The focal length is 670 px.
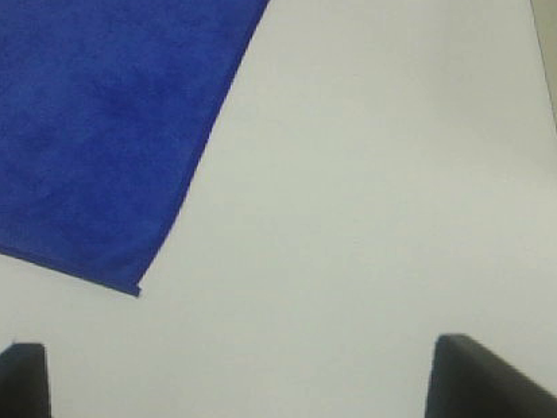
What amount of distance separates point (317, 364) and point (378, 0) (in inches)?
11.50

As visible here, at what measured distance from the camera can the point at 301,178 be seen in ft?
1.356

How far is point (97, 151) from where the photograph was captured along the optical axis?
1.345ft

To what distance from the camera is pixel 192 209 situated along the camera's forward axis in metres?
0.394

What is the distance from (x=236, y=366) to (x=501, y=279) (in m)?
0.157

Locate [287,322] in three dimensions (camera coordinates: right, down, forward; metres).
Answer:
(0.005, 0.061, 0.359)

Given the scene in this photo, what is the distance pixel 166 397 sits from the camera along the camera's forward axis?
330mm

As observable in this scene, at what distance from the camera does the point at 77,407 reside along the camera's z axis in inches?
12.72

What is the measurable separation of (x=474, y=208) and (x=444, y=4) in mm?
184

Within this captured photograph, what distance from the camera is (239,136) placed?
0.427m

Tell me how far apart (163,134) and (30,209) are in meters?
0.094

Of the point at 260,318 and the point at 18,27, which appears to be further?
the point at 18,27

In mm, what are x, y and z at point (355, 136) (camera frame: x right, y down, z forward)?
(49, -46, 436)

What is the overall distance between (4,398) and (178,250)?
28.3cm

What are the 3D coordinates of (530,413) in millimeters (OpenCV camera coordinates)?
(33, 27, 91)

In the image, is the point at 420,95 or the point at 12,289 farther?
the point at 420,95

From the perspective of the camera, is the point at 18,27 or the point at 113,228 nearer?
the point at 113,228

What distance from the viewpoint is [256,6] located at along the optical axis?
498 mm

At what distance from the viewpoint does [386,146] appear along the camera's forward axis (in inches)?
17.07

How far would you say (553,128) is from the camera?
455 mm

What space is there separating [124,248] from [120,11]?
19.8 centimetres
